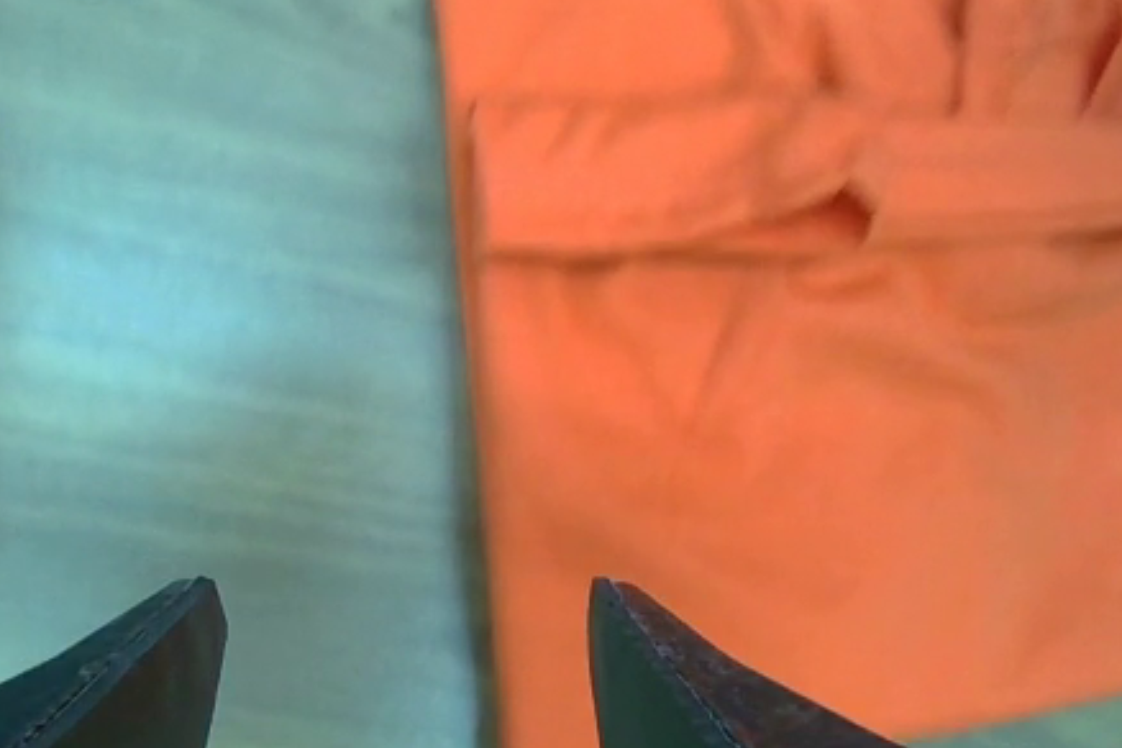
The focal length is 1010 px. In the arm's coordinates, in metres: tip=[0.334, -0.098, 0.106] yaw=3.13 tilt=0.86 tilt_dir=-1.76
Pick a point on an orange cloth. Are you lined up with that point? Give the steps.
Orange cloth: pixel (854, 167)
Where the gripper would land if lowered vertically: (343, 539)
Error right in the picture ≈ 0.121 m
Error up in the picture ≈ 0.087 m
Picture right, in the arm's axes = (cos(yaw), sin(yaw)) = (cos(3.13), sin(3.13)) = (-1.000, 0.012)
Picture up, in the arm's axes = (-sin(yaw), cos(yaw)) = (-0.012, -1.000)
Move = error right · picture right + error up · picture up = 0.121 · (-1.000, 0.012) + 0.087 · (-0.012, -1.000) = (-0.122, -0.086) m
Target = tip + move = (0.334, -0.098) + (-0.122, -0.086) = (0.212, -0.184) m
Length of the move = √((-0.122)² + (-0.086)²) = 0.149 m
Lined up (within 0.02 m)? 0.149 ≥ 0.02, so no
